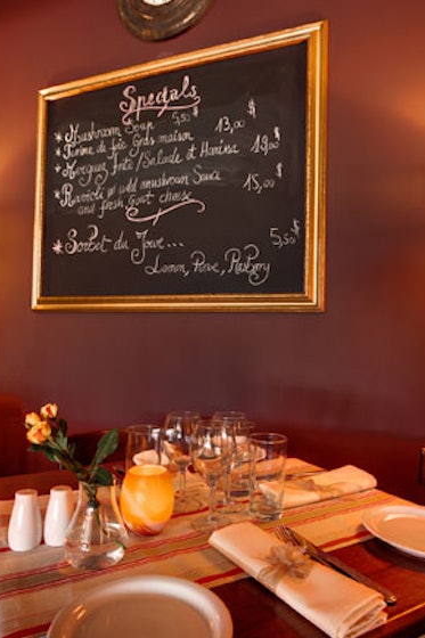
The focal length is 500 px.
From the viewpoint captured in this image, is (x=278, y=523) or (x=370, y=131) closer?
(x=278, y=523)

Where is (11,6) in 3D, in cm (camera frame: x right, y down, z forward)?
(-113, -177, 283)

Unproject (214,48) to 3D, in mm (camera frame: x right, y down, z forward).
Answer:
(10, -1206, 2224)

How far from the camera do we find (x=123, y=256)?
244 centimetres

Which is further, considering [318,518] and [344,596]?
[318,518]

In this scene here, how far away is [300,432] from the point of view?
204 centimetres

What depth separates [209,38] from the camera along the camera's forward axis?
7.47 ft

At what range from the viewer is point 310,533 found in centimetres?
100

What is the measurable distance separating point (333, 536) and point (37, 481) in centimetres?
77

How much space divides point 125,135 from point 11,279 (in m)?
1.04

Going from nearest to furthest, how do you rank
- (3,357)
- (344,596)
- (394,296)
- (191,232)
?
1. (344,596)
2. (394,296)
3. (191,232)
4. (3,357)

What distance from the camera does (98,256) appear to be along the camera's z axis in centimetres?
250

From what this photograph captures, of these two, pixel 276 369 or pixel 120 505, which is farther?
pixel 276 369

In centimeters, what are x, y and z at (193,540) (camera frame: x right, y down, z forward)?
(-4, 42, 95)

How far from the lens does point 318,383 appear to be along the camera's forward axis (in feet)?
6.55

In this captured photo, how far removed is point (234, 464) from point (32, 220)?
212cm

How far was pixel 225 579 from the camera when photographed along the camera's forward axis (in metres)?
0.81

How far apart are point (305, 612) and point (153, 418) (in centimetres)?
171

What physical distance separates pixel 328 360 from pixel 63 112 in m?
1.89

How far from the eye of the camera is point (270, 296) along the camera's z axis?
81.0 inches

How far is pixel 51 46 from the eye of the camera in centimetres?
271

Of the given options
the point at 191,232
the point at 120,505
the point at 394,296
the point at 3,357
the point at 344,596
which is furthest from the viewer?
the point at 3,357

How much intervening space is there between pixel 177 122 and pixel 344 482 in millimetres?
1774
